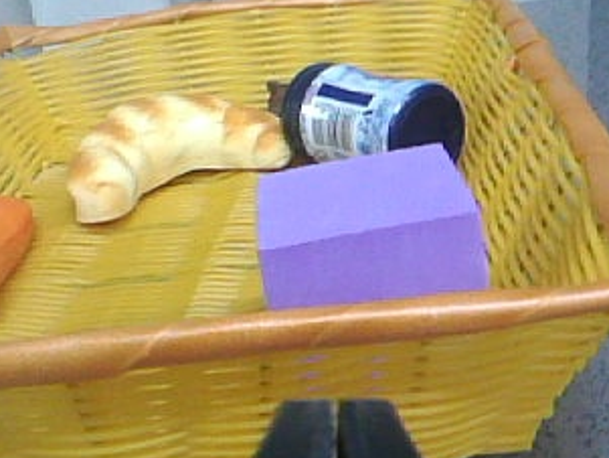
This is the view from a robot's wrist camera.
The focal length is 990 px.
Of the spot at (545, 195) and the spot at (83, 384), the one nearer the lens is the spot at (83, 384).
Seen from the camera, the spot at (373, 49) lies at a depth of 55.6 cm.
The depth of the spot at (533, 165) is 33.8 cm.
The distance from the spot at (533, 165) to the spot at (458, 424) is 12.1 cm.
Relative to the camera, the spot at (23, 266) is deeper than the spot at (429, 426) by 18.1 cm.
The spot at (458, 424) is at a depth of 24.7 cm.
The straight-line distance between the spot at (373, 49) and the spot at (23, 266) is 23.5 cm.
